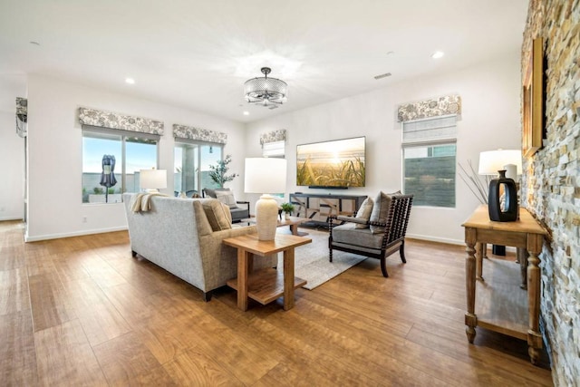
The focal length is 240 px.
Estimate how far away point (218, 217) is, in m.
2.340
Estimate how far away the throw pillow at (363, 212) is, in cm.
305.9
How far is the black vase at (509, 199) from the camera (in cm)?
169.4
